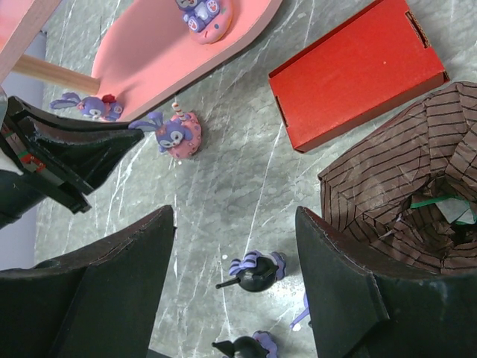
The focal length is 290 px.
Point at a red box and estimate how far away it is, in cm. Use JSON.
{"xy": [376, 63], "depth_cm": 23.2}
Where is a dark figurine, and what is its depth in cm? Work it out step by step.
Pixel: (257, 271)
Edge pixels: (249, 291), (252, 251)
Apparent span = sqrt((252 - 249)**2 + (291 - 251)**2) = 40 px
True span ~ 3.6 cm
Depth = focal length * true span / apparent span = 290 * 3.6 / 40 = 26.1 cm
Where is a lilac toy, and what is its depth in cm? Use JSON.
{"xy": [105, 108], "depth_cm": 42.6}
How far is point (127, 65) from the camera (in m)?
0.45
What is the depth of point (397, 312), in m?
0.05
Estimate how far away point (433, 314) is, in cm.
4.5
